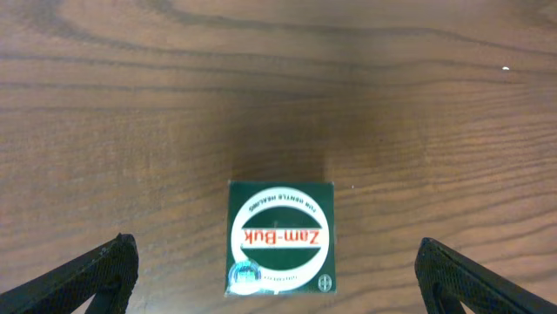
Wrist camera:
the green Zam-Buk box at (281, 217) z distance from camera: 16.0 cm
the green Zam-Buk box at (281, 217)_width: 6.1 cm
